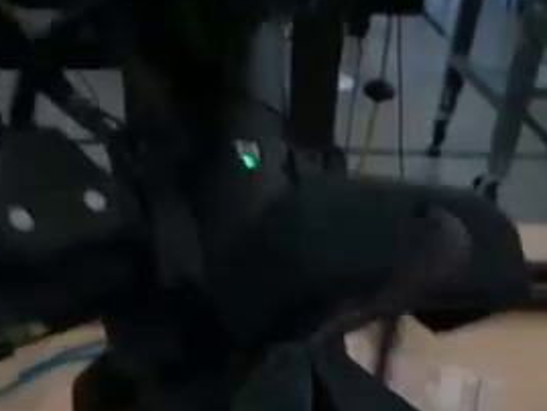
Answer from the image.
Estimate the camera's range to the point at x=462, y=294. Use a full sentence.
The point at x=462, y=294 is at a depth of 13.5 cm.
Could you check which is nearer to the camera, the point at x=387, y=302 or the point at x=190, y=45? Use a full sentence.
Of the point at x=387, y=302 and the point at x=190, y=45, the shallower in depth is the point at x=387, y=302.
Estimate how far from the lens the point at x=493, y=94 is. Use a full sentence.
The estimated depth of the point at x=493, y=94 from the camera is 251.1 cm.
Pick the nearer of the point at x=64, y=363 and the point at x=545, y=285. Use a full sentence.
Measured from the camera, the closer of the point at x=64, y=363 and the point at x=545, y=285 is the point at x=64, y=363.
Tell me the distance from the viewpoint to the point at x=59, y=216. Use a full sentence.
As far as I can tell, the point at x=59, y=216 is 16.3 cm from the camera.
